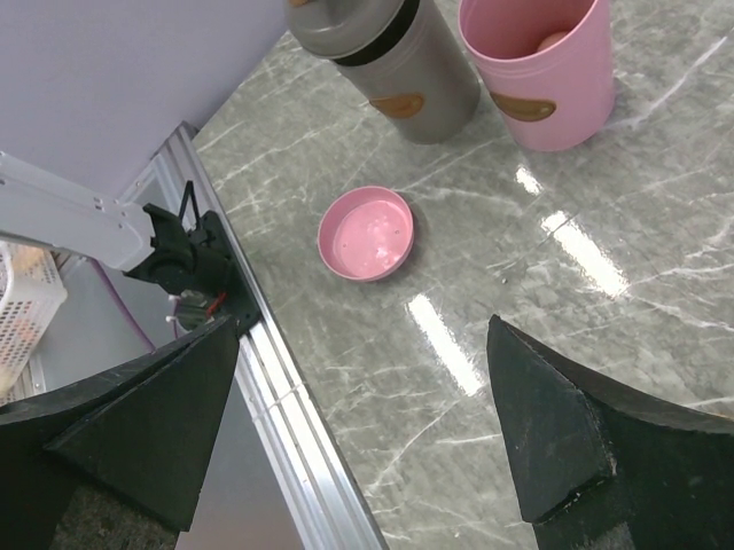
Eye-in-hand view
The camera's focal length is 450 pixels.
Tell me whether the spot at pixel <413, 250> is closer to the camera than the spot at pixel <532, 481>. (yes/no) No
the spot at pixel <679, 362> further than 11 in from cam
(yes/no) Yes
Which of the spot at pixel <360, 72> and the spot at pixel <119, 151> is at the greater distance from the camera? The spot at pixel <119, 151>
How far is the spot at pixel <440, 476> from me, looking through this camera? 17.4 in
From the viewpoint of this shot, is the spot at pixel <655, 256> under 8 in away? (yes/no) No
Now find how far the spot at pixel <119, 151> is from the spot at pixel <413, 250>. 22.0 in
